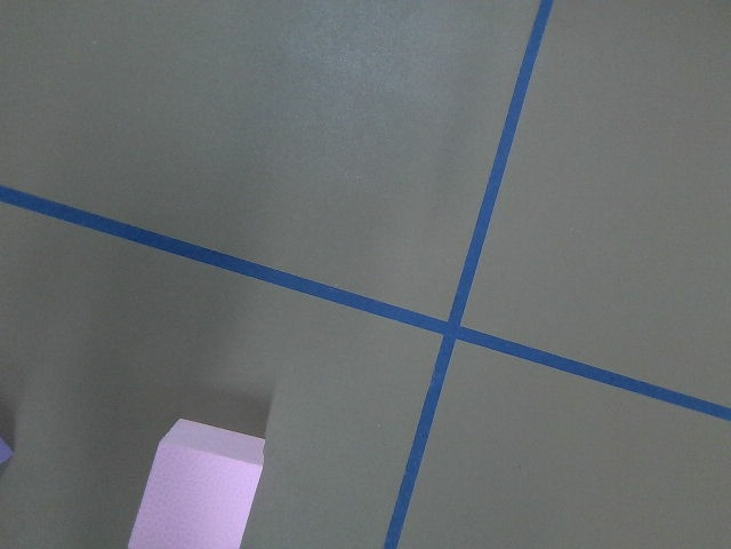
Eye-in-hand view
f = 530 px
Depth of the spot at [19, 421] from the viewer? 340 mm.
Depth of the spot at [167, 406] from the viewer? 357 mm.
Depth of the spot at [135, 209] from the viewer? 355 mm.
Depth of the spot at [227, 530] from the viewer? 300 mm.
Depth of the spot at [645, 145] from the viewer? 423 mm.
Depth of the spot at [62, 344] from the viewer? 346 mm.
